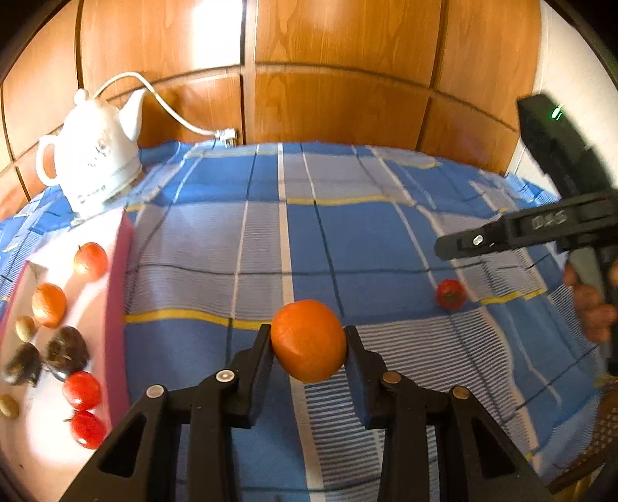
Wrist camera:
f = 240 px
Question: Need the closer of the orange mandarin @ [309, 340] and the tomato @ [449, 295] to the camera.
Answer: The orange mandarin is in front.

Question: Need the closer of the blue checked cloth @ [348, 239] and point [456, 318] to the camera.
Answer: Point [456, 318] is in front.

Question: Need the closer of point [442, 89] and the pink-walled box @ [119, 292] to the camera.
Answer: The pink-walled box @ [119, 292] is in front.

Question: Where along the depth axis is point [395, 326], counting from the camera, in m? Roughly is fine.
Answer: Looks like 0.16 meters.

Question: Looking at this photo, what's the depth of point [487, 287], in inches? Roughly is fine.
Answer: Point [487, 287] sits about 8 inches away.

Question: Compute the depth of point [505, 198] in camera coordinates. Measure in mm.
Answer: Roughly 376 millimeters from the viewpoint.

